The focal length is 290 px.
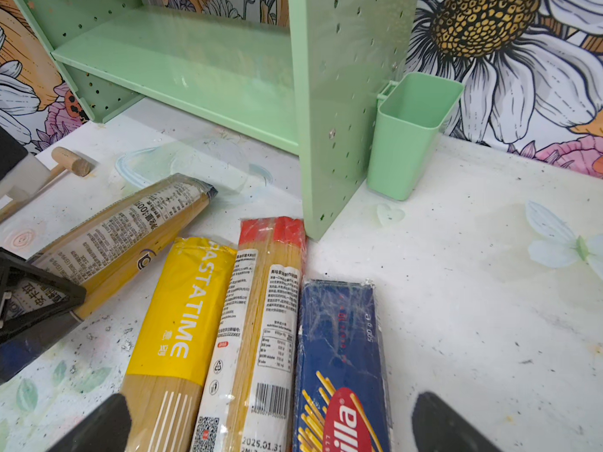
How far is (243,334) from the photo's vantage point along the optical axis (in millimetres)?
251

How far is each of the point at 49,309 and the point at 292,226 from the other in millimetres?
237

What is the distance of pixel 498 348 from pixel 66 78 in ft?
2.273

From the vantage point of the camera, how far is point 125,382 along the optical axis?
0.763ft

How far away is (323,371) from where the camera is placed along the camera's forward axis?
22.4cm

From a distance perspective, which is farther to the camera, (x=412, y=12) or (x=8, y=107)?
(x=8, y=107)

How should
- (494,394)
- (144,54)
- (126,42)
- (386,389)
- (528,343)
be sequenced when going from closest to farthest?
(386,389) < (494,394) < (528,343) < (144,54) < (126,42)

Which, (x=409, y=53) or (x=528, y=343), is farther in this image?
(x=409, y=53)

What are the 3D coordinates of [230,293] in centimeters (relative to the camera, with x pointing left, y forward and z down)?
(7.2, 28.1, 6.4)

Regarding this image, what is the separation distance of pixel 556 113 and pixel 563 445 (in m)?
0.345

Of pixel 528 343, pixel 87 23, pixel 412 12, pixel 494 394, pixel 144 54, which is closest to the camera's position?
pixel 494 394

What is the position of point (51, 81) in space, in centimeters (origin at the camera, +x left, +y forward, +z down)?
(49.1, 53.3, -26.4)

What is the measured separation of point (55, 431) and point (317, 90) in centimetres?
35.7

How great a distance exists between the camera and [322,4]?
0.192 meters

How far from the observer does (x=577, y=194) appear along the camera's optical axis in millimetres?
377

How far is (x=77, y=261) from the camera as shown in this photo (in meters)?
0.243

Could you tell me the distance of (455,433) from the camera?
7.7 cm

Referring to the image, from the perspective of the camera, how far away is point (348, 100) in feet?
0.898

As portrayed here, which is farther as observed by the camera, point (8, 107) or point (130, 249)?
point (8, 107)

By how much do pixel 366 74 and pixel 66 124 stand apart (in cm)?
63.5

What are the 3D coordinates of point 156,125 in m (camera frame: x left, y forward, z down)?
(0.273, 0.524, -0.174)

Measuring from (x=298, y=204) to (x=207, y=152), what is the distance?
189 millimetres

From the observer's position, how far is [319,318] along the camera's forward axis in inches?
9.85
